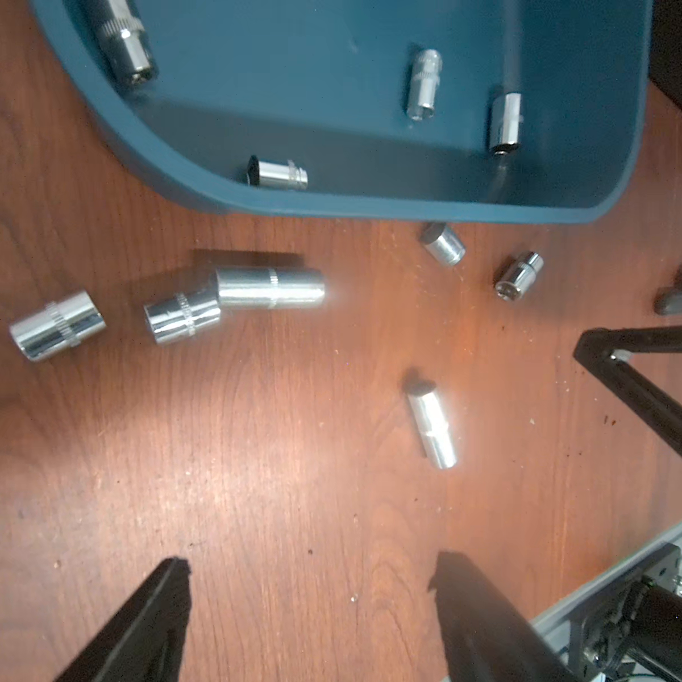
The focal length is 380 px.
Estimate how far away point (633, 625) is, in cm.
35.9
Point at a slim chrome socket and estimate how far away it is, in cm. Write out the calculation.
Position in the image: (182, 316)
Endpoints: (150, 328), (217, 301)
Apparent size = √((217 − 150)² + (328 − 301)²) = 72 px
True size ≈ 2.6 cm
Depth = focal length × true size ÷ apparent size = 380 × 2.6 ÷ 72 = 13.7 cm
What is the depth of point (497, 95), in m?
0.223
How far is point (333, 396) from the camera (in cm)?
19.8
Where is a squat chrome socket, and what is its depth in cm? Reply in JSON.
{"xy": [53, 330], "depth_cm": 12.4}
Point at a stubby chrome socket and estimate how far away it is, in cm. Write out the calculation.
Position in the image: (117, 26)
Endpoints: (99, 46), (145, 31)
Apparent size = √((145 − 99)² + (46 − 31)²) = 48 px
True size ≈ 1.5 cm
Depth = focal length × true size ÷ apparent size = 380 × 1.5 ÷ 48 = 11.9 cm
